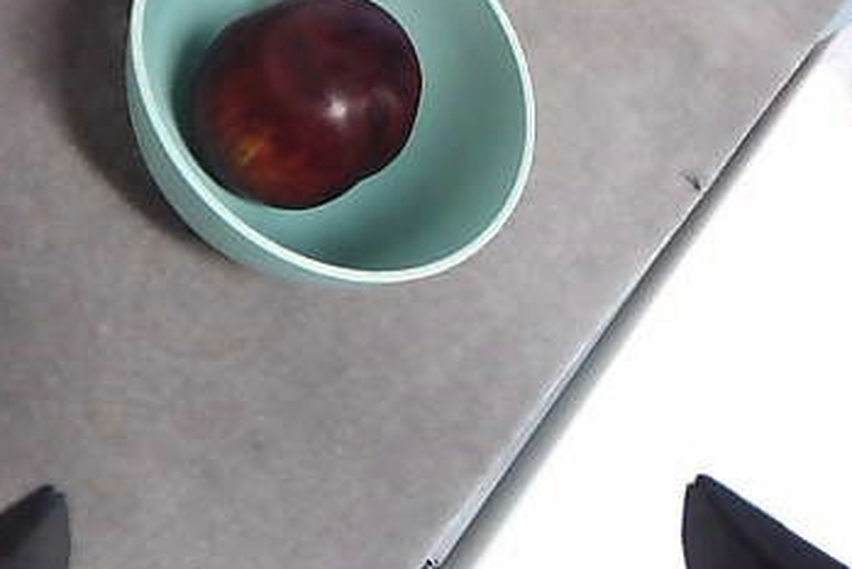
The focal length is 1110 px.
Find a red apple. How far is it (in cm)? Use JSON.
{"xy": [308, 84], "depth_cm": 29.1}
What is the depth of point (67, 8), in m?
0.330
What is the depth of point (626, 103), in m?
0.424
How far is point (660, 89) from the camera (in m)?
0.435
